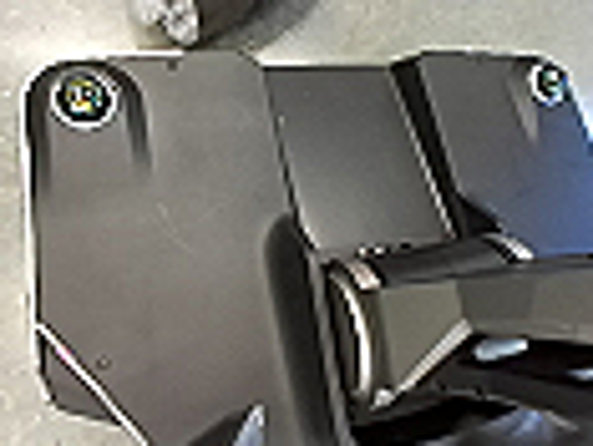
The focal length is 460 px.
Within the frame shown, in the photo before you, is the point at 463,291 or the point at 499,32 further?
the point at 499,32

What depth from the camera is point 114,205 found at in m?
0.42

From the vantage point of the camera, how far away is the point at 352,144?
53.7 centimetres

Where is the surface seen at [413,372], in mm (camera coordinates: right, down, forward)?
(81, 103, 313)

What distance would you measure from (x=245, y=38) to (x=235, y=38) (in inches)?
0.69

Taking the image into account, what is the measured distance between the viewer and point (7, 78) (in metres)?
0.70

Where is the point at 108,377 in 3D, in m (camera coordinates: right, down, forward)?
(-0.153, 0.127, 0.388)

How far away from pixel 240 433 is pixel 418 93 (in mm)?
522

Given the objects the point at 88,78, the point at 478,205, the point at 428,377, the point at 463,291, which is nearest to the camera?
the point at 463,291

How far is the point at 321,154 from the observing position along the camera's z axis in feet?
1.71

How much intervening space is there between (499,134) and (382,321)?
0.34m

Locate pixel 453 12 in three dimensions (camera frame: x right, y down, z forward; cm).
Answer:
(32.6, -43.6, 93.4)

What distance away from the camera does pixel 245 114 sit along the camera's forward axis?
1.552ft

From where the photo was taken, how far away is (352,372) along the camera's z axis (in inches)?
14.41

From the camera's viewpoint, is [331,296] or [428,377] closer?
[428,377]

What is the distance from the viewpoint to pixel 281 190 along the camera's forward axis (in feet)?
1.50

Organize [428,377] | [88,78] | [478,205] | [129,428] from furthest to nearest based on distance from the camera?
[478,205], [88,78], [129,428], [428,377]

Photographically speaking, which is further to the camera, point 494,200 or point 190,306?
point 494,200

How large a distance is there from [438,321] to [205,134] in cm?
28.7

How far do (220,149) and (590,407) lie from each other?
1.188 ft

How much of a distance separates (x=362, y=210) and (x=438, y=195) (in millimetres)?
99

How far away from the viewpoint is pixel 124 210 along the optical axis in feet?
1.39

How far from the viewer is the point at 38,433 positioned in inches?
25.73
